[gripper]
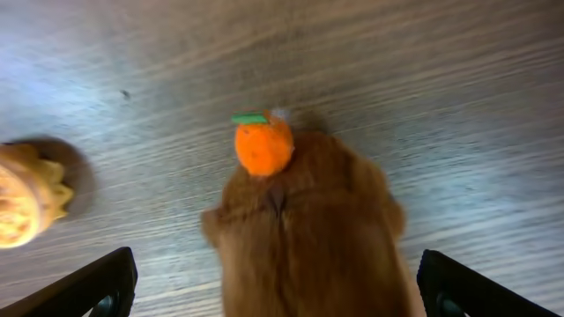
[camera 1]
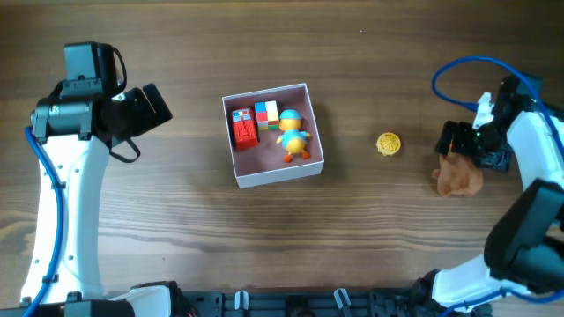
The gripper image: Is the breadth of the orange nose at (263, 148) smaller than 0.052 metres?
yep
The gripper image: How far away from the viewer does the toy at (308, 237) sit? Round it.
0.09 metres, roughly.
